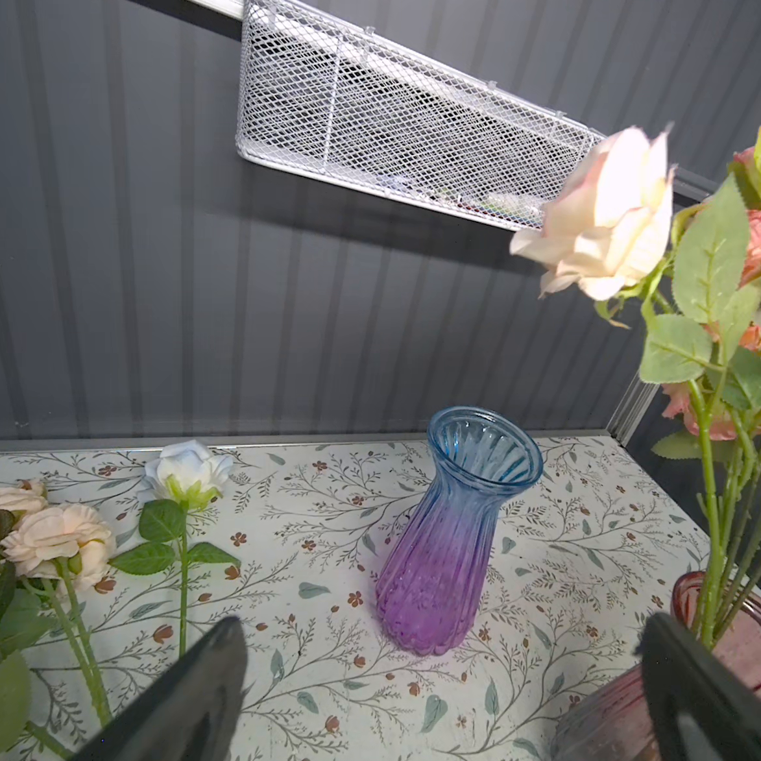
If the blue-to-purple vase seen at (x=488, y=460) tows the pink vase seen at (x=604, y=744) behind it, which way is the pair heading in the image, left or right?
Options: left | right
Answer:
left
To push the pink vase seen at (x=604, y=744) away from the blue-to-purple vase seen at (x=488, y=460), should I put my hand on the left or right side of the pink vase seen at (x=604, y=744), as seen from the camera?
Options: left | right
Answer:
left
